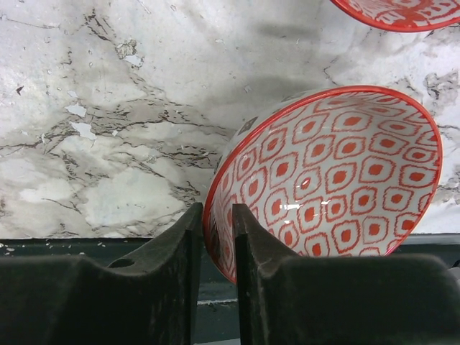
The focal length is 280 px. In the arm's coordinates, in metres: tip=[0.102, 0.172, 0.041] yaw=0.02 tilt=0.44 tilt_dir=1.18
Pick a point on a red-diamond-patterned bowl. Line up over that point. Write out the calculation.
Red-diamond-patterned bowl: at (336, 169)
Spot straight below the gripper: (218, 208)
Offset right in the picture ≈ 0.077 m
Offset up in the picture ≈ 0.005 m
Picture right, in the arm's axes = (cos(yaw), sin(yaw)) = (cos(0.02), sin(0.02)) = (1.000, 0.020)
Picture up, in the arm's axes = (-sin(yaw), cos(yaw)) = (-0.020, 1.000)
Move = offset right · picture right + offset up · picture up = 0.077 · (1.000, 0.020) + 0.005 · (-0.020, 1.000) = (0.077, 0.007) m
Goal = tip + move = (0.102, 0.172) + (0.077, 0.007) = (0.179, 0.179) m
Length of the move = √(0.077² + 0.007²) = 0.077 m
Lined up already (within 0.02 m)? 0.077 ≥ 0.02, so no
